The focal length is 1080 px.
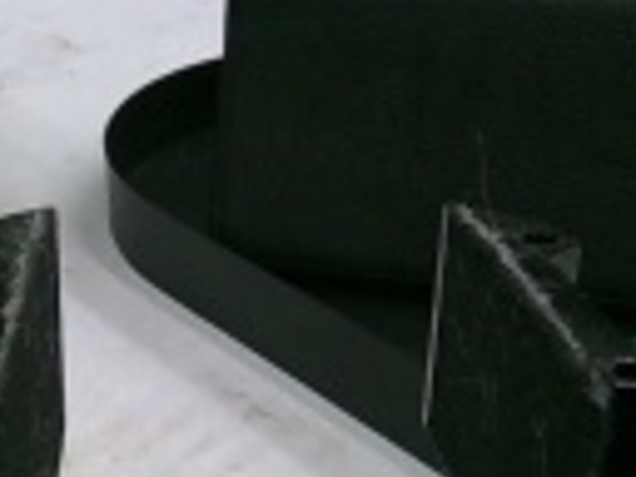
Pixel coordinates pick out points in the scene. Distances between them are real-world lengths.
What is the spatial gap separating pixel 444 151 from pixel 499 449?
0.23 metres

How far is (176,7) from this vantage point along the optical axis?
0.58 metres

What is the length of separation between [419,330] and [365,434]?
53mm

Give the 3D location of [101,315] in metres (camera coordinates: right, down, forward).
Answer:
(-0.066, 0.023, 0.323)

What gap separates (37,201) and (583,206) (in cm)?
18.5

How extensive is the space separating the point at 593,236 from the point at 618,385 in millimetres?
253

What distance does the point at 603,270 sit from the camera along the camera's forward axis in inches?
12.93

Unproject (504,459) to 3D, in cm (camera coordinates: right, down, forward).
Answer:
(1.7, 2.0, 10.0)

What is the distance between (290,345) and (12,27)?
31.7 centimetres

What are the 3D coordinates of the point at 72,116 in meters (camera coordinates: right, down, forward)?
(-0.104, -0.051, 0.452)

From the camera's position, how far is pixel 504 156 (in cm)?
33.0

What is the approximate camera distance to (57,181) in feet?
1.30

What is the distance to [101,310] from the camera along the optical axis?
1.067 feet

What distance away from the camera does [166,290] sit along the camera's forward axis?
33.3cm

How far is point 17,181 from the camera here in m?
0.40

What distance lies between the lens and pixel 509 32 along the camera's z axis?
327 millimetres

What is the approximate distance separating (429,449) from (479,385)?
0.17 meters

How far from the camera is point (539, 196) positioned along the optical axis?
0.33 meters
